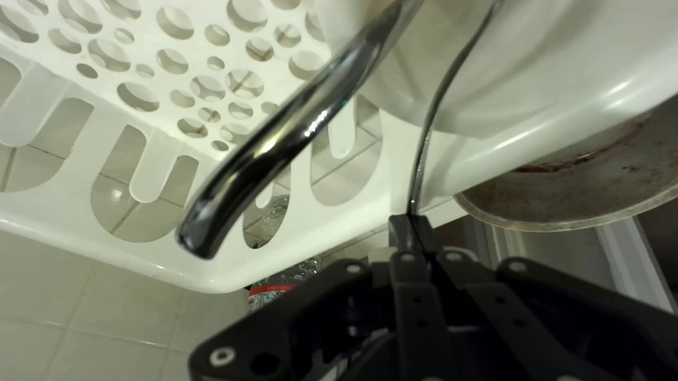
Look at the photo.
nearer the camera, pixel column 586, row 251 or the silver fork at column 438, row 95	the silver fork at column 438, row 95
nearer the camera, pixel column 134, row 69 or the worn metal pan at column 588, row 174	pixel column 134, row 69
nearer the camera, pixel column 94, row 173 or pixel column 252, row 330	pixel column 252, row 330
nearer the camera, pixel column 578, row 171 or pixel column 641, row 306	pixel column 641, row 306
